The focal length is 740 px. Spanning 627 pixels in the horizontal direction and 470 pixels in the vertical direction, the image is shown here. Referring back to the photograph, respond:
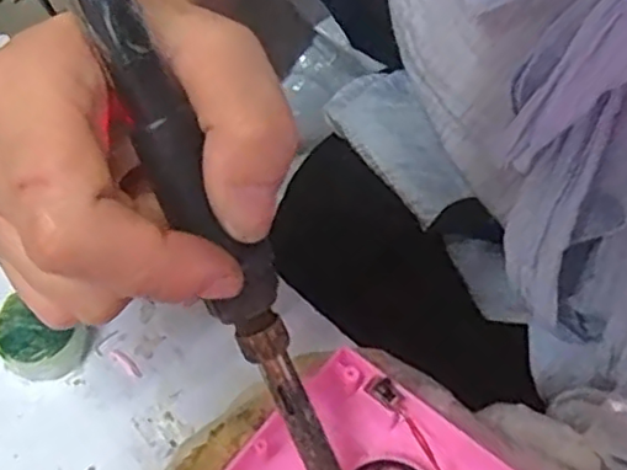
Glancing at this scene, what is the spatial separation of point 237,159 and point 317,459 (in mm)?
83

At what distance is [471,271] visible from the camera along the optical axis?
0.356 metres

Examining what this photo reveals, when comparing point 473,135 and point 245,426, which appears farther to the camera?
point 473,135

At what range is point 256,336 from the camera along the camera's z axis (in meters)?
0.189

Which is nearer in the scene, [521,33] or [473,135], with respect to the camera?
[521,33]

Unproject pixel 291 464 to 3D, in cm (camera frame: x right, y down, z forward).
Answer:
(-0.7, 6.7, 22.7)

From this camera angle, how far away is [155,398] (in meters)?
0.271

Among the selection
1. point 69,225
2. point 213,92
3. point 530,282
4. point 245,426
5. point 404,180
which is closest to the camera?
point 69,225

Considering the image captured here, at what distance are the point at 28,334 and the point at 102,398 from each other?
36 mm

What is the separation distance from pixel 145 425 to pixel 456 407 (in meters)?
0.108

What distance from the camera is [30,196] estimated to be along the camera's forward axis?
0.483 feet

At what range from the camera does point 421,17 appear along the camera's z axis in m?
0.265

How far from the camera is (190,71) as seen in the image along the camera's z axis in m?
0.177

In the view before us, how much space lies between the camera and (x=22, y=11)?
428 millimetres

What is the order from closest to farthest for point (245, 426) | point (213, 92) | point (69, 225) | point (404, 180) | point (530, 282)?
1. point (69, 225)
2. point (213, 92)
3. point (245, 426)
4. point (530, 282)
5. point (404, 180)

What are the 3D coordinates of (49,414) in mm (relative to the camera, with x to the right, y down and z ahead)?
(-95, 64, 267)

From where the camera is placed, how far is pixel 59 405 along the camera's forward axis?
0.269 m

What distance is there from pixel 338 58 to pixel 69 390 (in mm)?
627

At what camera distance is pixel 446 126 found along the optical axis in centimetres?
28.6

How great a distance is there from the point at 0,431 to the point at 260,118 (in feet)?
0.547

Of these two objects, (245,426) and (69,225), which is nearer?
(69,225)

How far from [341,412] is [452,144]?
115 millimetres

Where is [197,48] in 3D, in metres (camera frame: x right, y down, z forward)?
(-0.029, -0.046, 0.178)
